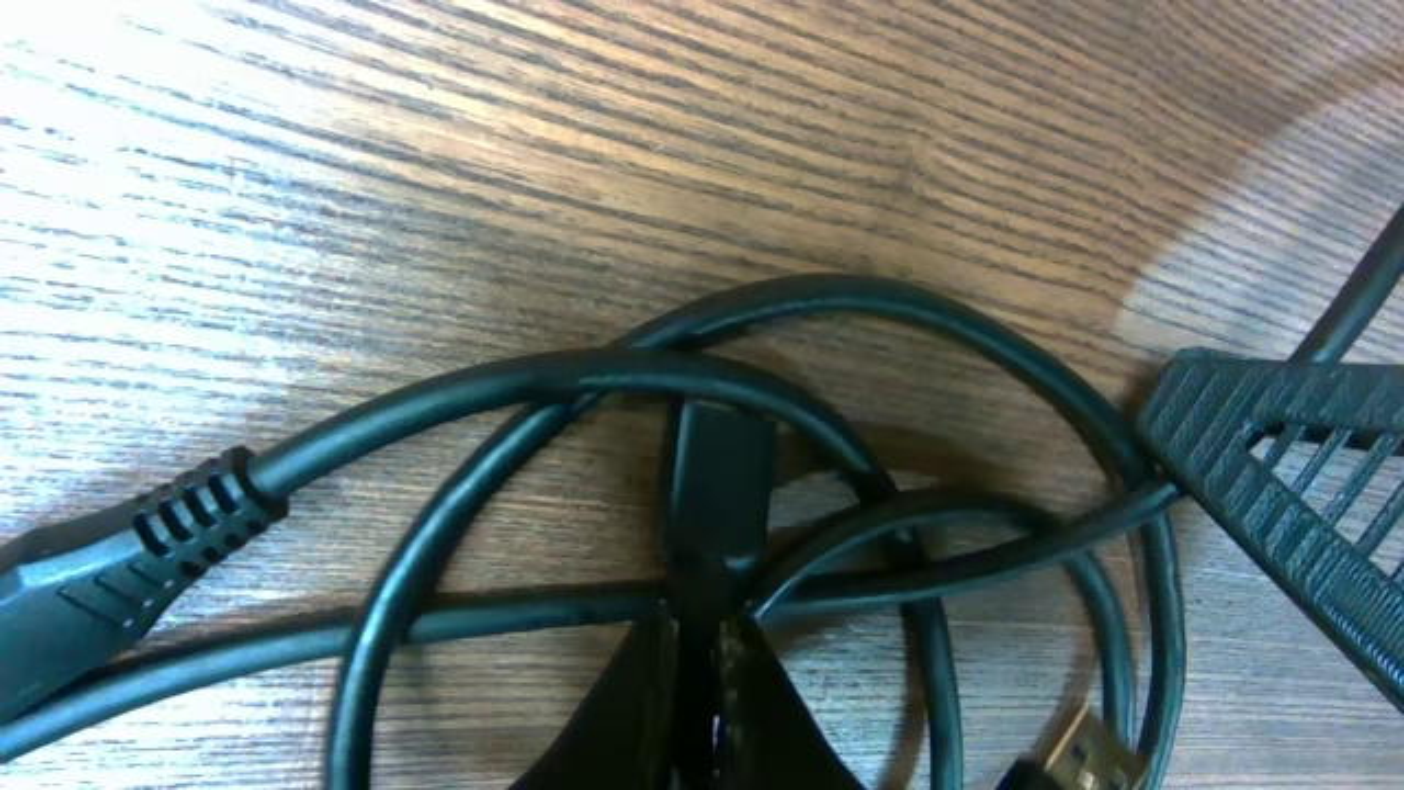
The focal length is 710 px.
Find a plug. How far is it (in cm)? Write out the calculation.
Pixel: (99, 569)
Edges: (86, 516), (151, 626)
Apparent size = √((151 - 86)² + (626 - 516)²) = 128 px
Real size ≈ 1.4 cm
Distance from the camera = focal length × real size / apparent size = 710 × 1.4 / 128 = 7.8 cm
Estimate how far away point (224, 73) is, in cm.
7.8
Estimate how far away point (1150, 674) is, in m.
0.148
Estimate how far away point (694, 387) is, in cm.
9.6
